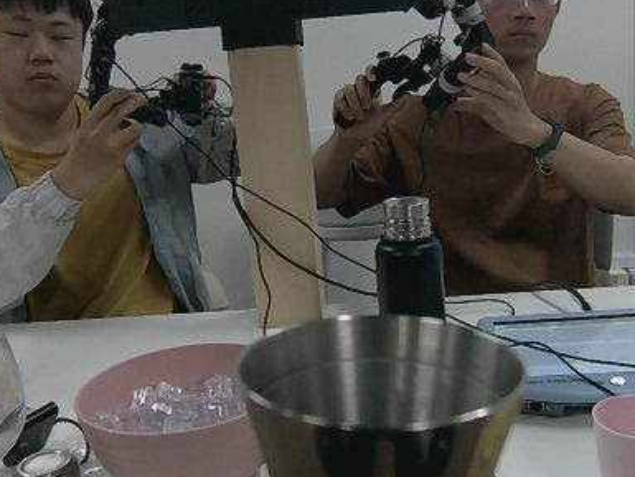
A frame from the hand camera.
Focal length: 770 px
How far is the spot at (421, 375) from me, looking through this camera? 15.4 centimetres
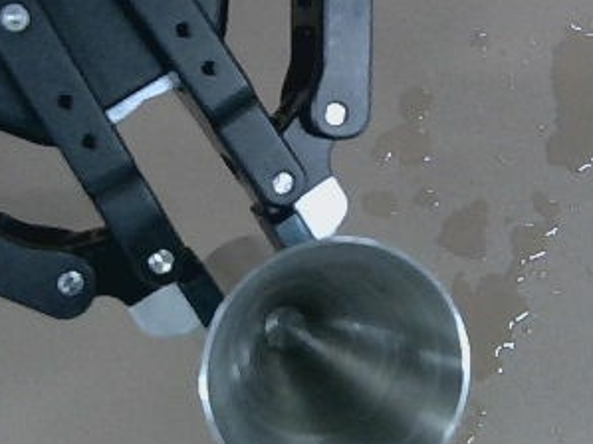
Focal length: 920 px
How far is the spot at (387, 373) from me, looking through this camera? 18.9 centimetres
